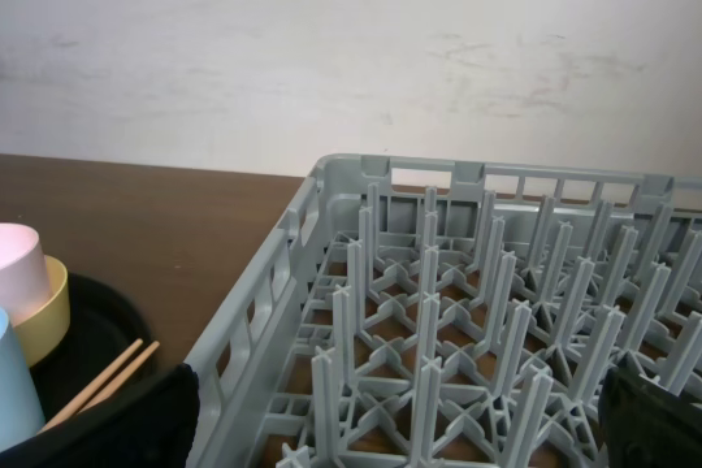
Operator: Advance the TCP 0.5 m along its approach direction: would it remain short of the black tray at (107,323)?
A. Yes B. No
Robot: B.
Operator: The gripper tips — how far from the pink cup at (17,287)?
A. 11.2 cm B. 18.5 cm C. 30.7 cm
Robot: C.
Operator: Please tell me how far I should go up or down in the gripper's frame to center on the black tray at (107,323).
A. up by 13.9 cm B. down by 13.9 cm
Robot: B.
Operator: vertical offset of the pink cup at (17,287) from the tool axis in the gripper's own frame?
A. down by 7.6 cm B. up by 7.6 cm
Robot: A.
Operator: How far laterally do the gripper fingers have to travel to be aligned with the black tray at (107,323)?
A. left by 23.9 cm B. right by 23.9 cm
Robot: A.
